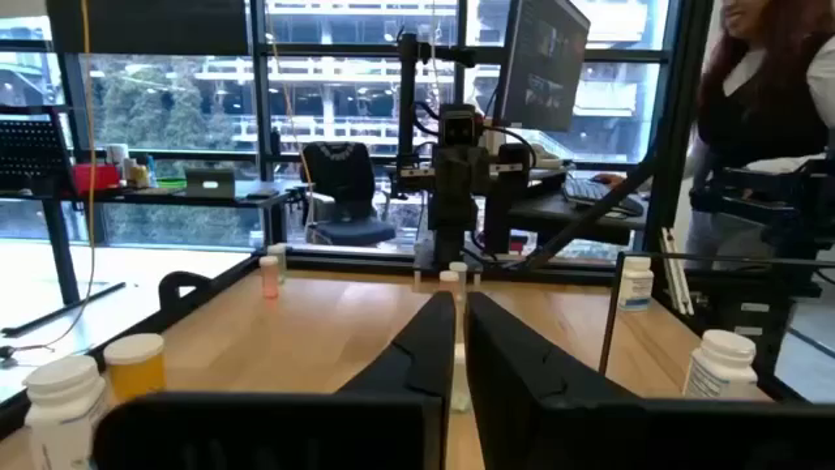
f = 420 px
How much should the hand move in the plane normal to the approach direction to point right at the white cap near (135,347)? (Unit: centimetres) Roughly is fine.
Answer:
left by 27 / down by 17
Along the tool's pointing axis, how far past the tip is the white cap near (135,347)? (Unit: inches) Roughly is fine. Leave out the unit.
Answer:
9
